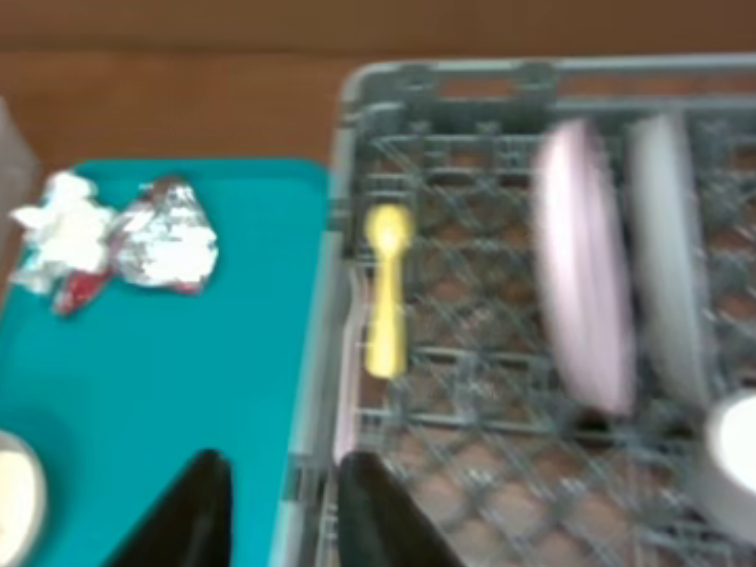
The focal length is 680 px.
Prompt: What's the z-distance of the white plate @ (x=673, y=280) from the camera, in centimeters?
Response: 34.5

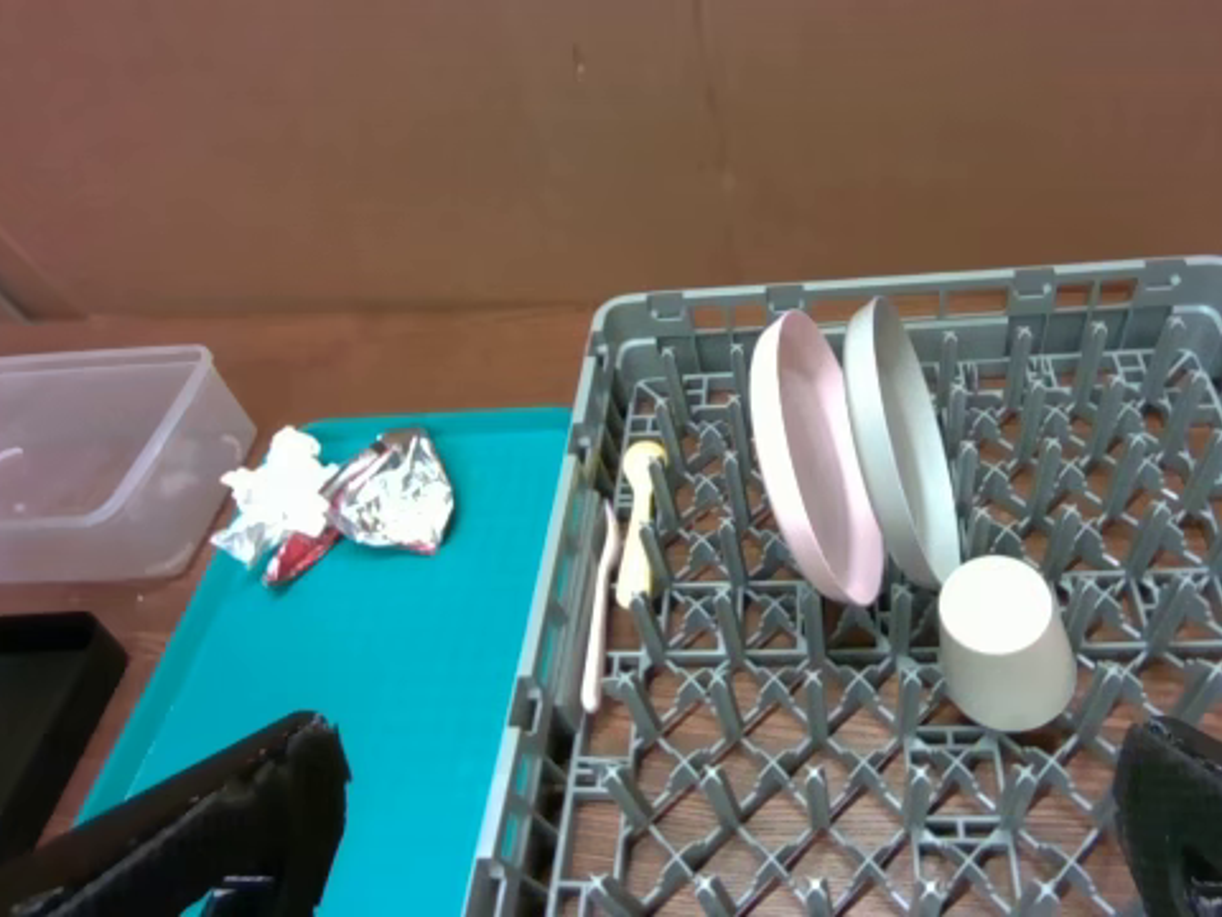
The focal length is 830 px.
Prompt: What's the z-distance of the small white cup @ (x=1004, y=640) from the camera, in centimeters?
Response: 41.5

